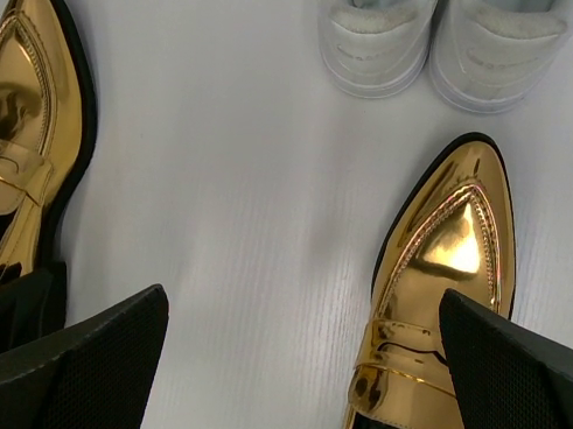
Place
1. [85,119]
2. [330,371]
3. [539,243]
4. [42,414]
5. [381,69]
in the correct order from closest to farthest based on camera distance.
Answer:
[42,414] → [381,69] → [539,243] → [330,371] → [85,119]

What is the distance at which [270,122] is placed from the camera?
1.142 feet

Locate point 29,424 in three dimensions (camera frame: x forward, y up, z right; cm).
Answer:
(7.6, -3.5, -4.3)

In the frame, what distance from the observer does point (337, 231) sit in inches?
13.29

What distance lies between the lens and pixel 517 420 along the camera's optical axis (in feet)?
0.29

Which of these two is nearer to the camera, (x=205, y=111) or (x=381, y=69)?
(x=381, y=69)

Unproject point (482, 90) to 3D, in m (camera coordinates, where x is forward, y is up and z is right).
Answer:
(0.262, 0.072, 0.114)

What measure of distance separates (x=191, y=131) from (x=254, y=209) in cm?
7.9

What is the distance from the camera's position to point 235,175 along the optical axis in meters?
0.35

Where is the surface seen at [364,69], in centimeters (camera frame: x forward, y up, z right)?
(26.6, 8.4, 4.5)

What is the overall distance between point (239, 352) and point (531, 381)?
29.5 centimetres

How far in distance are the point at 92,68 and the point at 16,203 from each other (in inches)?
4.88

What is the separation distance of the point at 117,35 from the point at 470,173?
0.29m

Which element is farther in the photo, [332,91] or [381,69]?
[332,91]

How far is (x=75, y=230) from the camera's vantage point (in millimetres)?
385

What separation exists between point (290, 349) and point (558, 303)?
7.70 inches

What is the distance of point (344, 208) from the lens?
1.104 feet

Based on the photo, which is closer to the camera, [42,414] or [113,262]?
[42,414]

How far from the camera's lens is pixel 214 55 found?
14.08 inches

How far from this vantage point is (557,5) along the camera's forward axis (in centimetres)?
22.5

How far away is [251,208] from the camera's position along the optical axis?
13.86 inches

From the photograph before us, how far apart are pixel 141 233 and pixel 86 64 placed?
0.14 meters

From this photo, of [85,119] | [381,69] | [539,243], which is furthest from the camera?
[85,119]
